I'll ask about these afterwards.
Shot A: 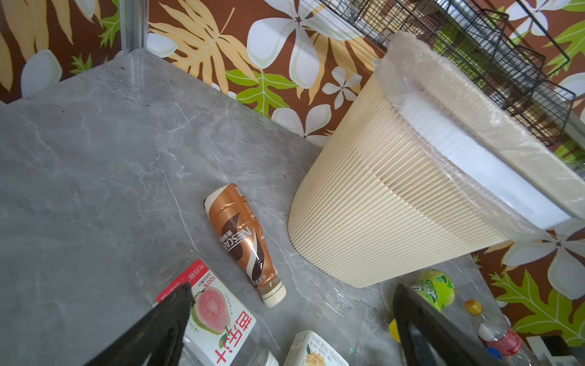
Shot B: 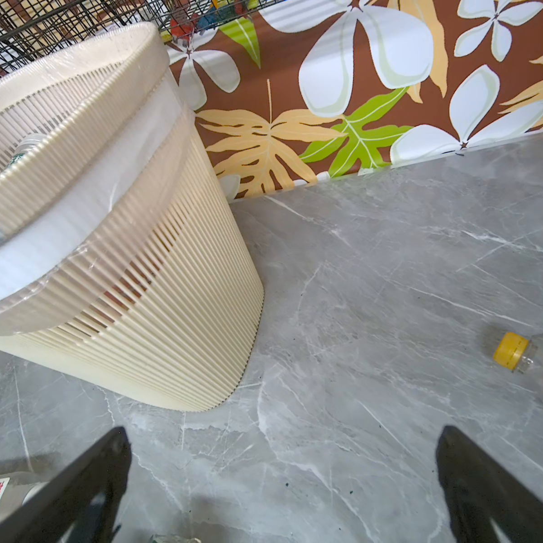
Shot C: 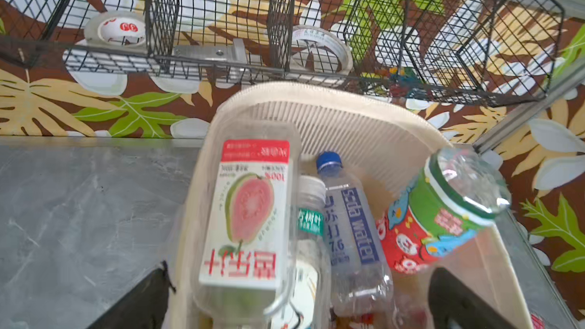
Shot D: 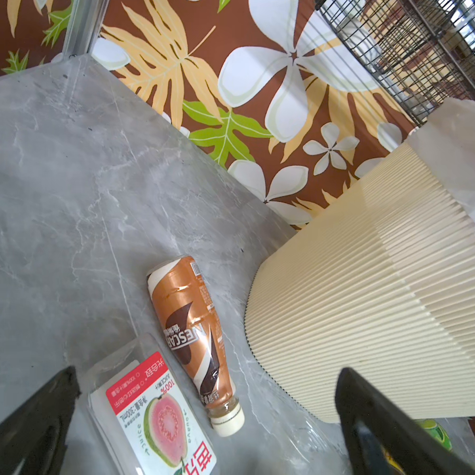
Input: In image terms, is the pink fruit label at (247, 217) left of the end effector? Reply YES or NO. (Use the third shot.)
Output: YES
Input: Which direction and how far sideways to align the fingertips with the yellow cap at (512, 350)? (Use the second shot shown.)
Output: 8.0 in to the right
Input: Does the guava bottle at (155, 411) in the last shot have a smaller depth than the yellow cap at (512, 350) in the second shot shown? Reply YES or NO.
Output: YES
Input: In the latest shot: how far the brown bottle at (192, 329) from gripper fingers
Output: 6.4 in
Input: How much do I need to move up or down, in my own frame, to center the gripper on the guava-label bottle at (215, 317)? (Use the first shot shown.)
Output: 4.7 in down
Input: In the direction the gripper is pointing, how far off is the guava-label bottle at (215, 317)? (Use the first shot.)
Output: 2.5 in
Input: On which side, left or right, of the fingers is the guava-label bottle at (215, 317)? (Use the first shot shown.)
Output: left
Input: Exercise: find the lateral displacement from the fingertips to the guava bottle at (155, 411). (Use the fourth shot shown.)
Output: 1.5 in to the left
